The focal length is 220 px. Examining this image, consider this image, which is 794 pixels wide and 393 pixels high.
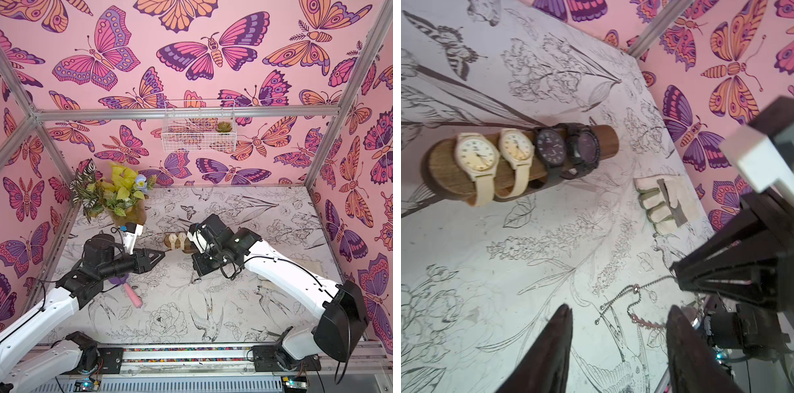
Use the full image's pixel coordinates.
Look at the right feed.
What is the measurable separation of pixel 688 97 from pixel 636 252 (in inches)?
21.19

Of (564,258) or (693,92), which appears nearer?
(564,258)

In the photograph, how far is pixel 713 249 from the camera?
177 millimetres

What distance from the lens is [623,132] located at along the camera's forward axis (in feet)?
1.765

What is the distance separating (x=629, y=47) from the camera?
2.485 ft

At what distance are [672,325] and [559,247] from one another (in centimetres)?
25.4

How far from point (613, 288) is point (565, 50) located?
0.480 meters

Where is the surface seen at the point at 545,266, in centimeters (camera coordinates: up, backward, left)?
(-8.6, -30.1, 6.5)

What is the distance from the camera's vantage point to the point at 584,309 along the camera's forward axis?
0.313 m

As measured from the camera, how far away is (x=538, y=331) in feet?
0.880

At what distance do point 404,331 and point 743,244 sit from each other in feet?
0.939

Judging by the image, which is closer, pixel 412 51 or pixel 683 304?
pixel 412 51

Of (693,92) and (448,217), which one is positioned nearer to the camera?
(448,217)

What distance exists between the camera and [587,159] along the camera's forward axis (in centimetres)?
28.2

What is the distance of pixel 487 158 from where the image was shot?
20.6cm

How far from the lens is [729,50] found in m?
0.585

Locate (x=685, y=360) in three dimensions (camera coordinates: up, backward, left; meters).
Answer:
(-0.048, -0.067, -0.028)
